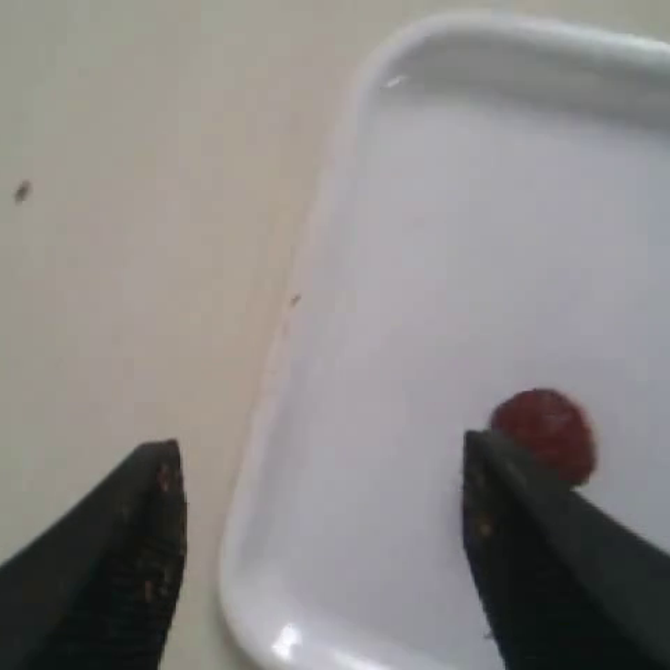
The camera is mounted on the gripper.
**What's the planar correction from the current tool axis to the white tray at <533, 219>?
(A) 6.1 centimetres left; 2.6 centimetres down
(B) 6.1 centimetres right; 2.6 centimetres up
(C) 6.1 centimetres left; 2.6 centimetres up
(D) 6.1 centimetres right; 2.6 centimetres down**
(B) 6.1 centimetres right; 2.6 centimetres up

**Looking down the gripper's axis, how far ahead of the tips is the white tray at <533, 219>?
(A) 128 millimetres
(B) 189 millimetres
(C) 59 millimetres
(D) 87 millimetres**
(D) 87 millimetres

